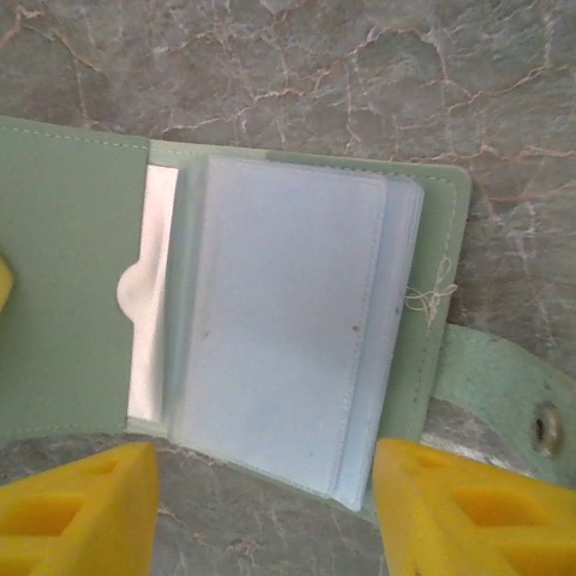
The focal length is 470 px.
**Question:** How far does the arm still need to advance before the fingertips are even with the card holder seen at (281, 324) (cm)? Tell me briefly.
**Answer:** Roughly 5.3 centimeters.

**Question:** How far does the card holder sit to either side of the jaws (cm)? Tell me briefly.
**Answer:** Looks like 0.6 centimeters to the right.

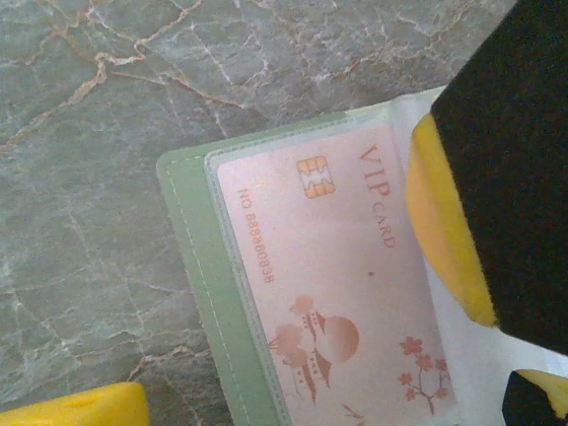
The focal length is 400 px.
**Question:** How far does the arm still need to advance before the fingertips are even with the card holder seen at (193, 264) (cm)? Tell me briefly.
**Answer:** Roughly 2.8 centimeters.

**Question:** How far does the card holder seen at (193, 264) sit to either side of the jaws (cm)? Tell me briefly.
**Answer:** Looks like 3.7 centimeters to the left.

